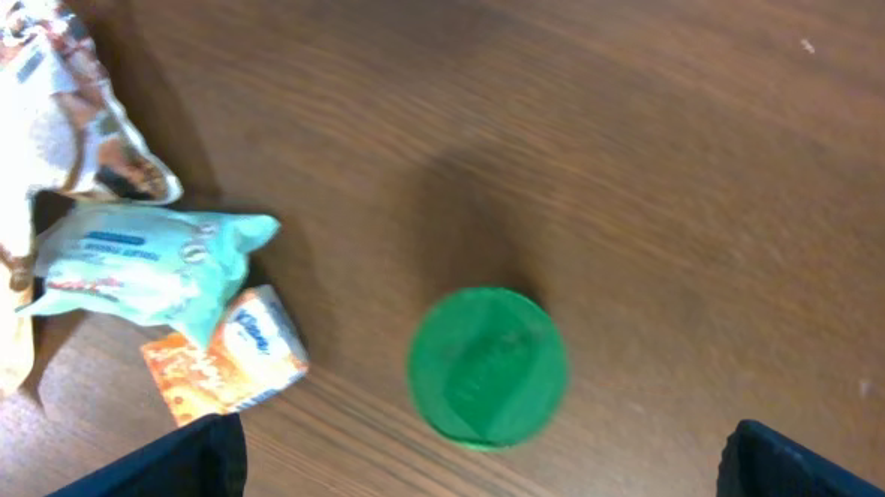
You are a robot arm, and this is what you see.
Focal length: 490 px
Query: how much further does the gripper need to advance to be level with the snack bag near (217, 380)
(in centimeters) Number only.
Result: 14.1
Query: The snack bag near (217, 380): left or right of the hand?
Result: left
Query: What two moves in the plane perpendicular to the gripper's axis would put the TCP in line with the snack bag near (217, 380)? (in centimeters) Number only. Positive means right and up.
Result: [-14.1, -9.4]
